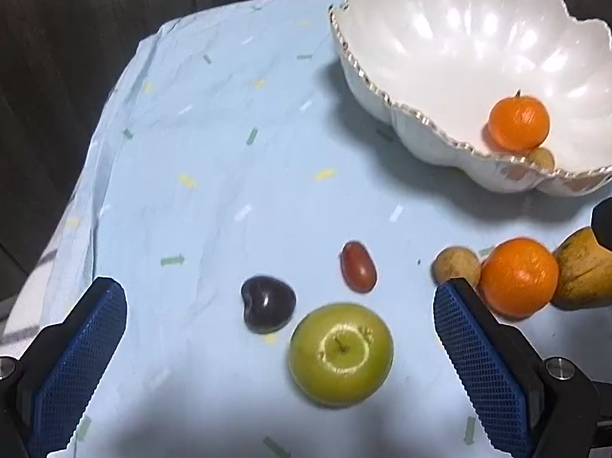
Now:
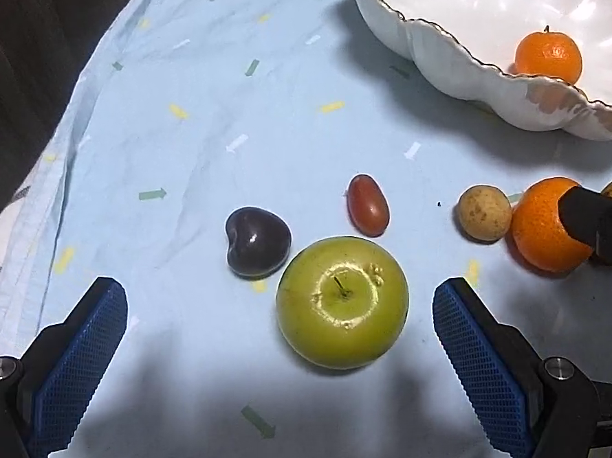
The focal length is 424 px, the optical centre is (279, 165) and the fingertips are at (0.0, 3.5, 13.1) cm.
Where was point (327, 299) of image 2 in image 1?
[330, 354]
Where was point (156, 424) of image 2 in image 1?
[190, 452]
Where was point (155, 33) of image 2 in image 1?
[160, 98]
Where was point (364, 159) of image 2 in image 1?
[355, 224]
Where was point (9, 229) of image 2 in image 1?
[42, 292]
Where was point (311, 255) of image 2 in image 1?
[315, 320]
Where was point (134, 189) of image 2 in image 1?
[155, 256]
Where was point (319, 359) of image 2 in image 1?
[324, 398]
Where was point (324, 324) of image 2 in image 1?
[329, 373]
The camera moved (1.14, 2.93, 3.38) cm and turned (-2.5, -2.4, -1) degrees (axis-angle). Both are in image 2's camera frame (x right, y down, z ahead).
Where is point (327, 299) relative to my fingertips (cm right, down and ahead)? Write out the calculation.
Match in image 1: (330, 354)
Lens distortion: too large to triangulate
Depth by eye ≈ 13.3 cm
Right of the camera ≈ 1.6 cm
Down from the camera ≈ 4.4 cm
From the fingertips = (right, down, depth) - fingertips = (1.6, 4.4, 13.3) - (0.0, 3.5, 13.1) = (1.6, 0.9, 0.2) cm
Between the fingers? yes
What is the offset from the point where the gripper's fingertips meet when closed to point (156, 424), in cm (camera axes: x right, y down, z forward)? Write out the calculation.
Match in image 1: (190, 452)
Lens distortion: large, but it mostly cancels out here
Corrected for the turn = (190, 452) rotated by (2.5, 2.4, 1) degrees = (206, 422)
Shift in x = 206 - 156 = 50 px
Pixels from centre = 206 - 279 = -73 px
Depth = (focal length · move right - pixels from centre · move ahead) / shift = (424 · 1.14 - (-73) · 3.38) / 50 = (483.36 - (-246.74)) / 50 = 730.1 / 50 = 14.6 cm
Right of the camera ≈ -5.1 cm
Down from the camera ≈ 10.7 cm
From the fingertips = (right, down, depth) - fingertips = (-5.1, 10.7, 14.6) - (0.0, 3.5, 13.1) = (-5.1, 7.2, 1.5) cm
Between the fingers? no
